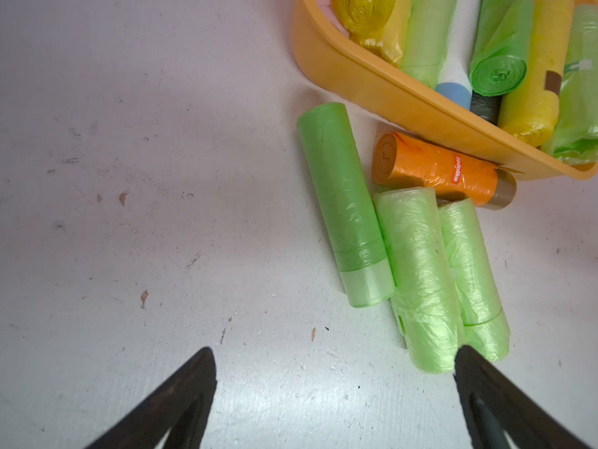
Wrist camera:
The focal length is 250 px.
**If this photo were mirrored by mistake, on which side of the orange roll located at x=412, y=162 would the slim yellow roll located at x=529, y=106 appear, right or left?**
Left

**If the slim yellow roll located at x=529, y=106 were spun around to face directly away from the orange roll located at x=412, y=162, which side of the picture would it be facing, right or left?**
Right

